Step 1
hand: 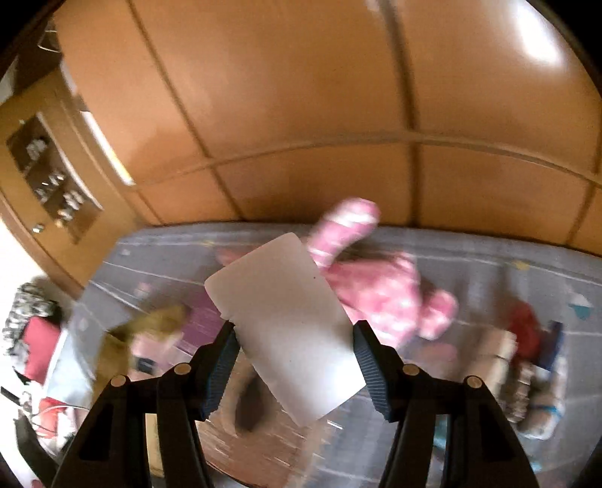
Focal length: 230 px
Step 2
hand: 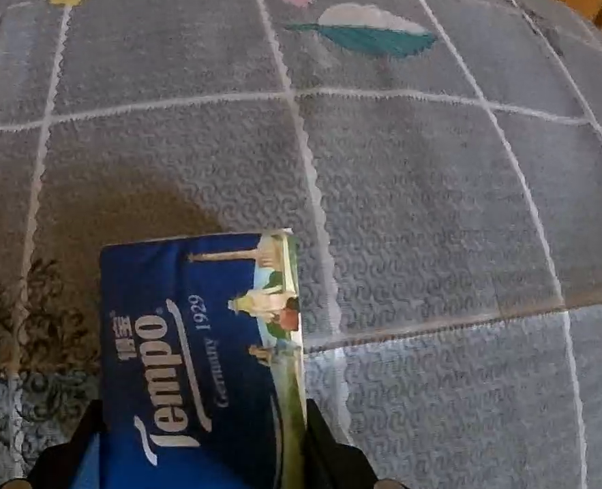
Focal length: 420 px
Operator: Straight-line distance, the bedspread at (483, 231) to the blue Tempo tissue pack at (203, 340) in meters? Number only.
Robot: 0.121
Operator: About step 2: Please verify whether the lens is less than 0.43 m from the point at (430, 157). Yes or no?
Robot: yes
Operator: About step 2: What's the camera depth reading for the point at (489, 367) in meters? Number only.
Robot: 0.136
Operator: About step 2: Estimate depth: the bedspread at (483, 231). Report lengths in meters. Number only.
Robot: 0.160
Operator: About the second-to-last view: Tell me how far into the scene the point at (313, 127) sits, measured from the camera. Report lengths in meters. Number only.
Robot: 0.314
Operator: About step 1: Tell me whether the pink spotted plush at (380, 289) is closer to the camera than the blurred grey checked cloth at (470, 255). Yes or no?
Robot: yes
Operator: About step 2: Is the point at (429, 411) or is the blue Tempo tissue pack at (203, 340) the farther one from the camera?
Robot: point at (429, 411)
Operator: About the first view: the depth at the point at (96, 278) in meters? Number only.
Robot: 0.672
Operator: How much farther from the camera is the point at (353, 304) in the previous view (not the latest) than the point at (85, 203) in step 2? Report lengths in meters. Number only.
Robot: 0.065
